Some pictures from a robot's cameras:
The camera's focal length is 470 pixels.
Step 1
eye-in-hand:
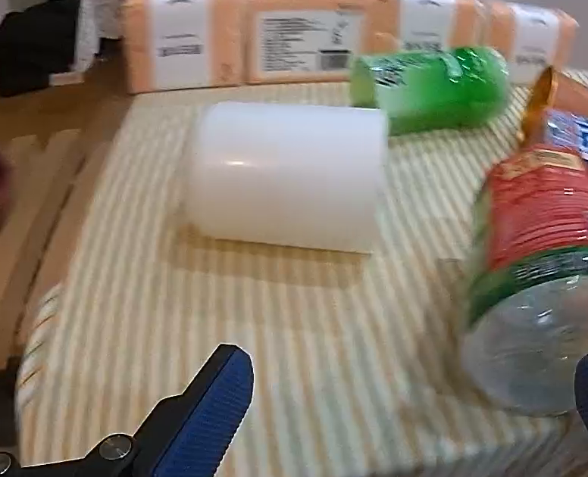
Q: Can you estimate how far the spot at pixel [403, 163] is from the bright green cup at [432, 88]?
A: 6.1 cm
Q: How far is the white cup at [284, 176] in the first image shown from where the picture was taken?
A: 20.9 cm
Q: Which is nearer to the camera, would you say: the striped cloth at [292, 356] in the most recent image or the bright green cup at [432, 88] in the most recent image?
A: the striped cloth
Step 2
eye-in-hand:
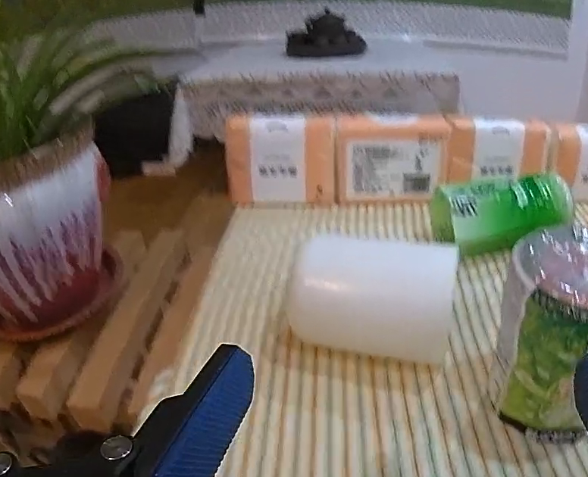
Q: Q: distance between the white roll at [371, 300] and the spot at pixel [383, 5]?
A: 163.4 cm
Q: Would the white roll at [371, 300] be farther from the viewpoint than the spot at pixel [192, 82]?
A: no
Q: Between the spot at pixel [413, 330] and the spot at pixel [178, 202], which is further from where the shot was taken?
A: the spot at pixel [178, 202]
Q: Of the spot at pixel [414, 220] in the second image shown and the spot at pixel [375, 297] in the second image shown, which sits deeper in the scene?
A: the spot at pixel [414, 220] in the second image shown
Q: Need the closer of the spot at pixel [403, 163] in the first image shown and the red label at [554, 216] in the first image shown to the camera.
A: the red label at [554, 216] in the first image shown
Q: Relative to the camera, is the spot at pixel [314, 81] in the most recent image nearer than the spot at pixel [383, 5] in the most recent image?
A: yes
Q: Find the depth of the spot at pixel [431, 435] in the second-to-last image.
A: 17.1 cm
